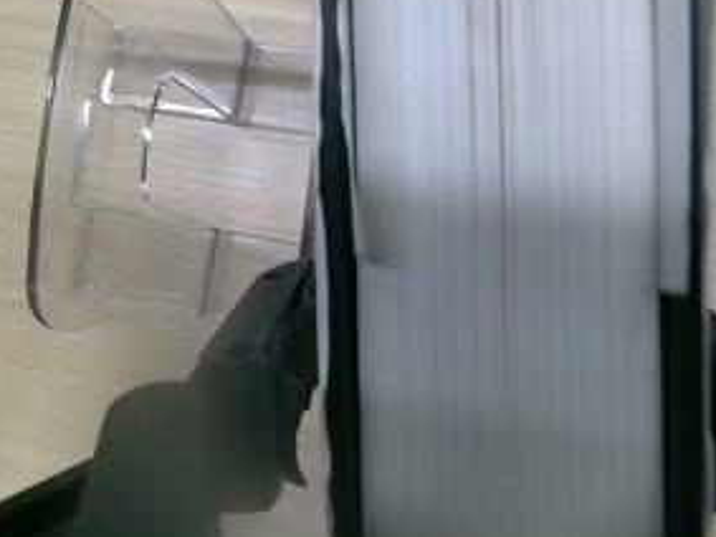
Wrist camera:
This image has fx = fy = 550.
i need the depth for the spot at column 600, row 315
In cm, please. About 6.1 cm from the camera.
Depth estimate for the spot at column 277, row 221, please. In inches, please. Around 11.2 in.
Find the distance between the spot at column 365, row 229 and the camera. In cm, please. About 6.6 cm.
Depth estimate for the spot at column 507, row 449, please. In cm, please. 6.4 cm or so.
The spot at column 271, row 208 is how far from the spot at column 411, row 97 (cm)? My estimate is 22.8 cm.
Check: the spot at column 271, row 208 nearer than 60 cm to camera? Yes.
